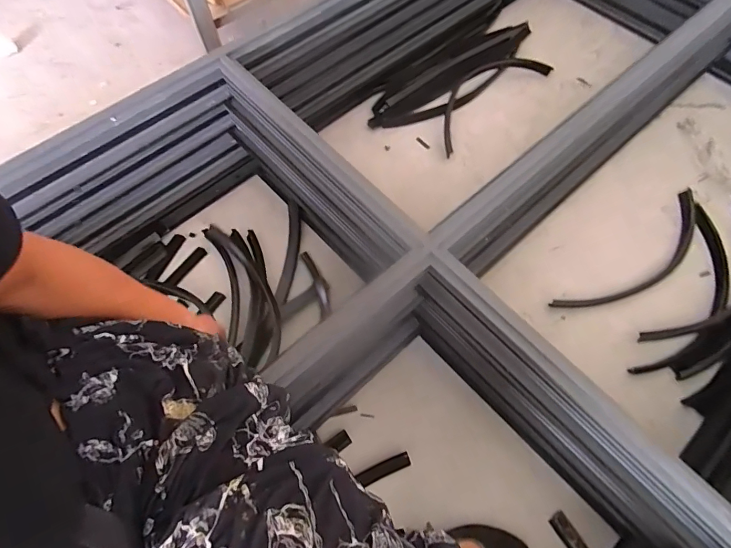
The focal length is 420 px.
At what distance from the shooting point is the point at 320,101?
1.063m

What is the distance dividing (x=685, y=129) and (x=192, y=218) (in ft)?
4.326

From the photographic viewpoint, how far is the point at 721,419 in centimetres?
80.1

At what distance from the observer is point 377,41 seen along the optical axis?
42.33 inches

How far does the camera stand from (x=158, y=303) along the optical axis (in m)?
0.478

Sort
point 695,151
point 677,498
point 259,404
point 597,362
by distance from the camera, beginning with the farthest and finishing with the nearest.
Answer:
point 695,151
point 597,362
point 677,498
point 259,404

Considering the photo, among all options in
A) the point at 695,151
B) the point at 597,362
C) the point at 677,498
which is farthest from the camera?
the point at 695,151

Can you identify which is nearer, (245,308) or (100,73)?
(245,308)

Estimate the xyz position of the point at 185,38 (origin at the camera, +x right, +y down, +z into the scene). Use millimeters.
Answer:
(-553, -722, 1288)

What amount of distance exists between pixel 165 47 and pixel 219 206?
2.055ft

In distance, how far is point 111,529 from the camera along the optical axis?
309 millimetres

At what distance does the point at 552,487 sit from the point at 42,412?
78.5cm

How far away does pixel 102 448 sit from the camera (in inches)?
12.77

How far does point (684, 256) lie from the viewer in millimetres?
967

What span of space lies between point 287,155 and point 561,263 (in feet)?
2.150

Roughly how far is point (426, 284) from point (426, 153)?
0.555 meters

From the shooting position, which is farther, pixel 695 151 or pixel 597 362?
pixel 695 151

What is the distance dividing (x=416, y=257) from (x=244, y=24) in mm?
973

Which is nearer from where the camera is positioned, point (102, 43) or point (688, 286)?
point (688, 286)

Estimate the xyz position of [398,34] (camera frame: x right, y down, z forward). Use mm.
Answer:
(86, -630, 1103)

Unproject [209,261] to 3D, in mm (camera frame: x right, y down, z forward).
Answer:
(-361, -30, 974)

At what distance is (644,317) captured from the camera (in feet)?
2.957

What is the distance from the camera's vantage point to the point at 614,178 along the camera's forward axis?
41.71 inches
